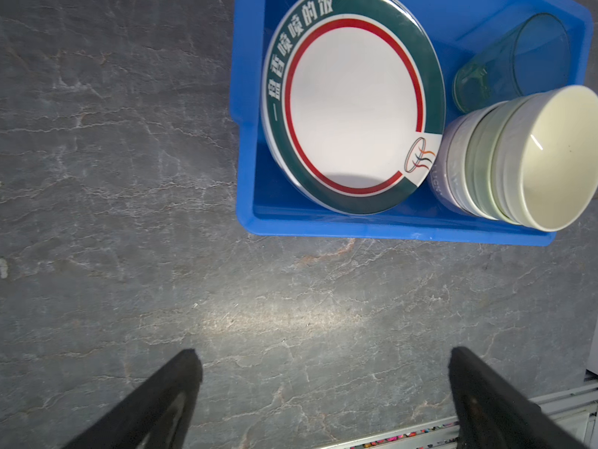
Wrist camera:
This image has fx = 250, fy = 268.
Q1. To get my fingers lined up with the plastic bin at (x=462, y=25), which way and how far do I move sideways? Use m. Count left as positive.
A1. -0.173

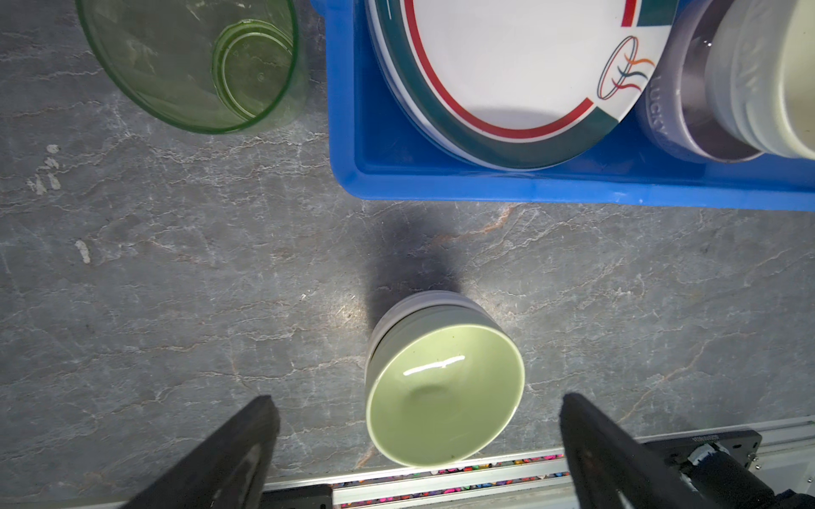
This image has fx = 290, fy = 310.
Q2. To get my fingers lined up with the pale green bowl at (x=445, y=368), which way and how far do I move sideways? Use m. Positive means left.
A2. -0.032

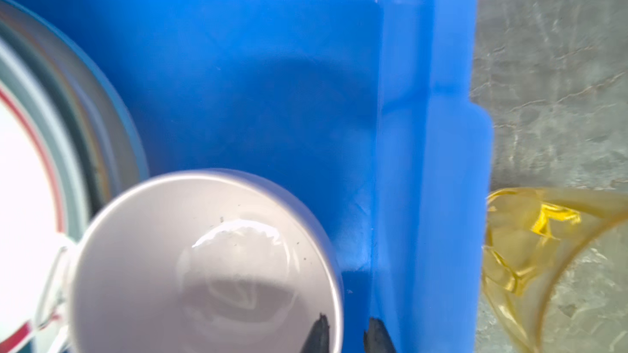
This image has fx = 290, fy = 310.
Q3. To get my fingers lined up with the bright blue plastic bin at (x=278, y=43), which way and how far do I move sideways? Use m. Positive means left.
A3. +0.038

